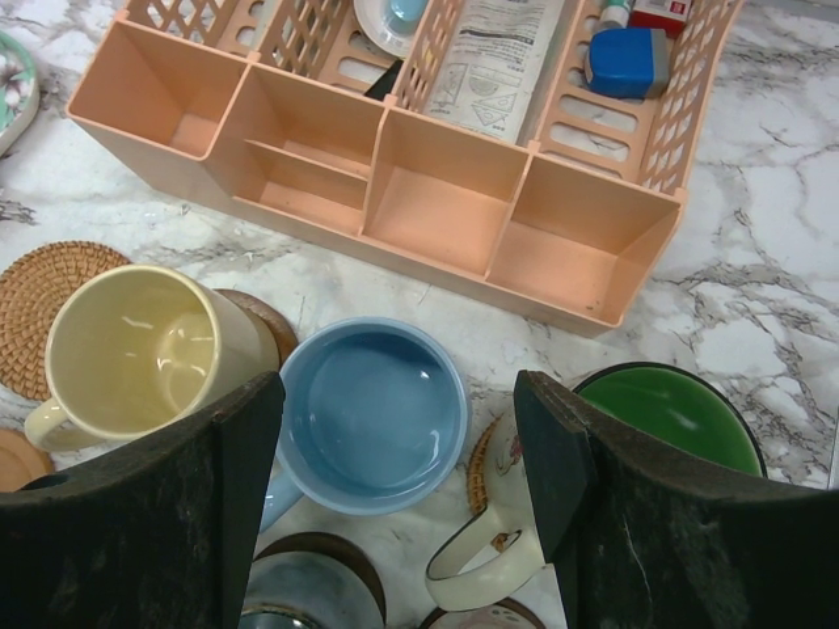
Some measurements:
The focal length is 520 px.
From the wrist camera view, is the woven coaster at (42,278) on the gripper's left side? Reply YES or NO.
YES.
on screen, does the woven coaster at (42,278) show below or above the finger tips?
In the picture, the woven coaster at (42,278) is above the finger tips.
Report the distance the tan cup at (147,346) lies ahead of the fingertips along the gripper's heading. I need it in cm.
The tan cup at (147,346) is 10.2 centimetres ahead.
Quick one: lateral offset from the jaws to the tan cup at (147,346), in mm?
That's 155 millimetres left.
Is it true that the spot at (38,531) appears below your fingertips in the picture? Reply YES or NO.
YES.
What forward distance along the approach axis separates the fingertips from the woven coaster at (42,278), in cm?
Looks like 15.8 centimetres.
